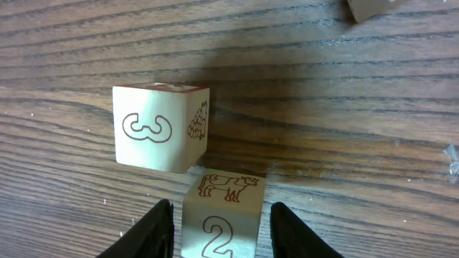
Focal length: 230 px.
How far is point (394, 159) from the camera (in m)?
0.099
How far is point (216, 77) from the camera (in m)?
0.107
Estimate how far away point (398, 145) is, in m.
0.097
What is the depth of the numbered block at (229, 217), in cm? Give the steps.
Physical size ≈ 3.0 cm
Endpoints: (183, 211), (258, 222)
Size in the image = √((258 − 183)² + (222 − 211)²) = 76 px
Depth = focal length × physical size ÷ size in the image = 230 × 3.0 ÷ 76 = 9.1 cm
